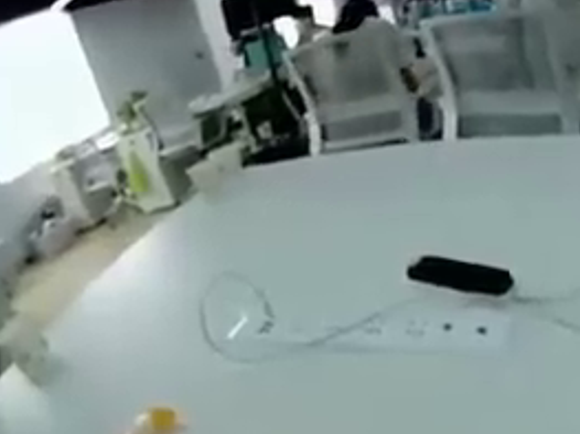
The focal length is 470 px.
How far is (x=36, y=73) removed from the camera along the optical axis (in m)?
4.530

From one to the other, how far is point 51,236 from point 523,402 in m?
4.651

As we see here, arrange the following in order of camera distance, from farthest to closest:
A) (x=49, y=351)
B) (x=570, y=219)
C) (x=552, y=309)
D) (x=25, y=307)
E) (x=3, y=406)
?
(x=25, y=307) > (x=49, y=351) > (x=3, y=406) > (x=570, y=219) > (x=552, y=309)

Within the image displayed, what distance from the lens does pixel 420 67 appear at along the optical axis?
7.424ft

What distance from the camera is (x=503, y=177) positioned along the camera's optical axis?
68.2 centimetres

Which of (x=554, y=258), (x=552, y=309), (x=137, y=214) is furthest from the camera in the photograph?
(x=137, y=214)

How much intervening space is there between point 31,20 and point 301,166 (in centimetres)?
506.6

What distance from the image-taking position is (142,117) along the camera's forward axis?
3.670m

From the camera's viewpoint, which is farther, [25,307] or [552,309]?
[25,307]

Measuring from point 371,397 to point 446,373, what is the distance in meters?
0.067

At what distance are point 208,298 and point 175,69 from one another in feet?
19.635

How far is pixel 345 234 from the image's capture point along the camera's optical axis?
656mm

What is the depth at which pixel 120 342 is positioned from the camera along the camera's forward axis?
60.0 cm

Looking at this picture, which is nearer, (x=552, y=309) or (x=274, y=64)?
(x=552, y=309)

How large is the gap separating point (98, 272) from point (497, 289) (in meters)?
3.274

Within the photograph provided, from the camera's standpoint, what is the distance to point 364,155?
98.2cm

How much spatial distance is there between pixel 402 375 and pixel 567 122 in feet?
4.469

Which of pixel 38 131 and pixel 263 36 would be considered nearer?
pixel 263 36

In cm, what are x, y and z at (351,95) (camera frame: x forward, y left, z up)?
(203.9, -25.4, 54.9)

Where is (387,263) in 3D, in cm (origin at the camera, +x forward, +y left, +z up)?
(54.9, -11.5, -5.5)

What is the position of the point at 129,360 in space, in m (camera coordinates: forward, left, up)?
(0.550, 0.209, -0.169)

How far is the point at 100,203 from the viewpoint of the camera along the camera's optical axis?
14.469 feet

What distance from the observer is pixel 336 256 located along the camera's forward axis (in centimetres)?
60.7
